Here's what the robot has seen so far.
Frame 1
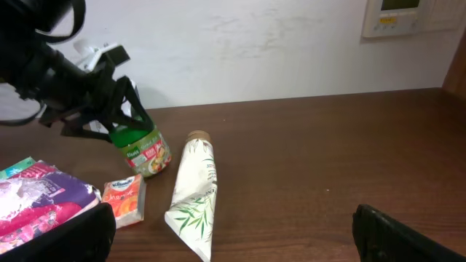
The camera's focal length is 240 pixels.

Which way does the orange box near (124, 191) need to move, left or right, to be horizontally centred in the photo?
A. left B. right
B. right
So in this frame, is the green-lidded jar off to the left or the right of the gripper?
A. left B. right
A. left
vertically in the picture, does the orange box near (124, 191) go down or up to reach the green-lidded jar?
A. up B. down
A. up
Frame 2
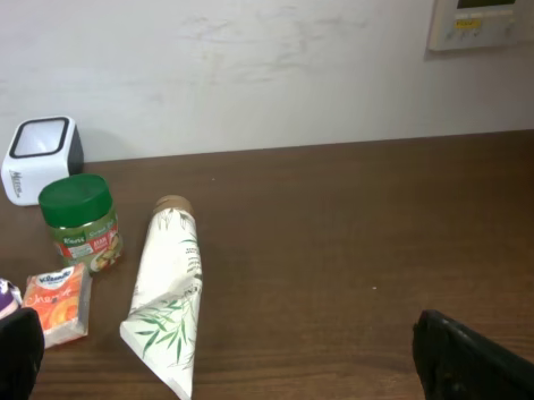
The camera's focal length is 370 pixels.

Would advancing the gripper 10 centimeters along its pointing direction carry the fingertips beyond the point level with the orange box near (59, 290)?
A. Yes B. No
B. No
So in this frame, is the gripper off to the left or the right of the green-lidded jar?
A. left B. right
B. right
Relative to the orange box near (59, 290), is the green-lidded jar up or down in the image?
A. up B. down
A. up
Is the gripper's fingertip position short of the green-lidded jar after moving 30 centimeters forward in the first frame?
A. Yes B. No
B. No
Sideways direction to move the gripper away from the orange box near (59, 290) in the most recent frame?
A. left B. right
B. right
